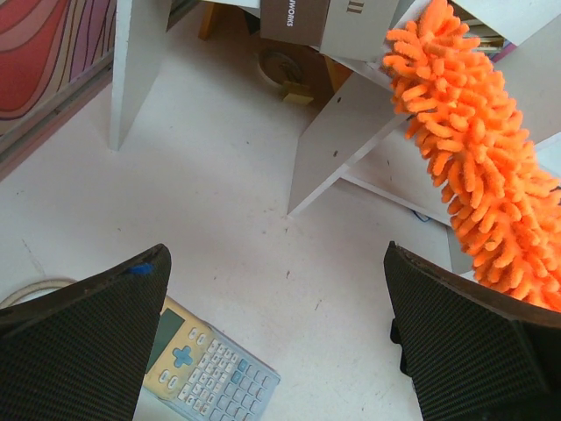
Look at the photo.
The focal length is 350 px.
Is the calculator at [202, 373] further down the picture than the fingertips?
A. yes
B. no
A.
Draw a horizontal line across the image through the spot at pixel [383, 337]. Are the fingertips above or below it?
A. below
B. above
B.
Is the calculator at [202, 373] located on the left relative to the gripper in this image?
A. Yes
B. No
A.
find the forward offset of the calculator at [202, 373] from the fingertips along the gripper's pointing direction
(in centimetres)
1.1 centimetres.
